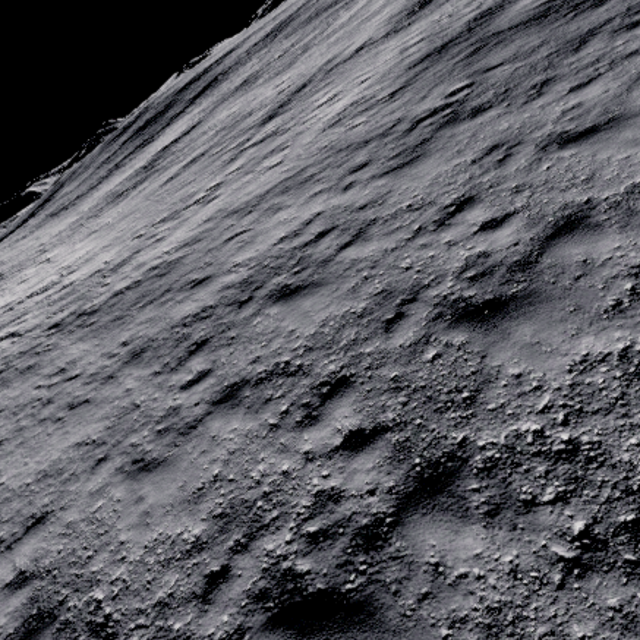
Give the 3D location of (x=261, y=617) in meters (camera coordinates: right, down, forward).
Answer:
(-0.60, 3.08, 4.84)

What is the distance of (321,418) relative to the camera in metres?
6.44

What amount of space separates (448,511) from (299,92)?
24645 millimetres

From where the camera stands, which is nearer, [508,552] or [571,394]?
[508,552]

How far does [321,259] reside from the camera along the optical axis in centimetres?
967

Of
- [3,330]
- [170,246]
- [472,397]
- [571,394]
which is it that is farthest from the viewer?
[3,330]

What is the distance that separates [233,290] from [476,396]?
22.5ft

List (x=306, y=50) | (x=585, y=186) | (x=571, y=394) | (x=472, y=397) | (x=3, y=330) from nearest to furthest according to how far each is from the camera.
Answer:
(x=571, y=394) < (x=472, y=397) < (x=585, y=186) < (x=3, y=330) < (x=306, y=50)

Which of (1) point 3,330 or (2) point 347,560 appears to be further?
(1) point 3,330

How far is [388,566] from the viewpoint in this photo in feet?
14.9

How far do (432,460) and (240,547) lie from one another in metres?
2.52

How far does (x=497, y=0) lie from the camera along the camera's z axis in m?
16.5

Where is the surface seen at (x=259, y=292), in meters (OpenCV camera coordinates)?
(-1.28, -0.59, 10.10)

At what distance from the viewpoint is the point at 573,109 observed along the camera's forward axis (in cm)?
860

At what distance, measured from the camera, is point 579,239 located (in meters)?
6.21

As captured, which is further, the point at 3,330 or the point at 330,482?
the point at 3,330

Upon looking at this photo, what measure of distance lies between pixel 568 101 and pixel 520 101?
4.14 ft

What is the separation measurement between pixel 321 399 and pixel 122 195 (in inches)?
1397

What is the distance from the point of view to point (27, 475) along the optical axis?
942 centimetres

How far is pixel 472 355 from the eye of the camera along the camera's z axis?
5.81m

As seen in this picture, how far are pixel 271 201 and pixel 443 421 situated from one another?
10.4 meters

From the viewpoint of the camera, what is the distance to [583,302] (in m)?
5.48

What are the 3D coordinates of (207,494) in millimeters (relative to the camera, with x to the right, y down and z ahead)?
(-1563, 2425, 6523)
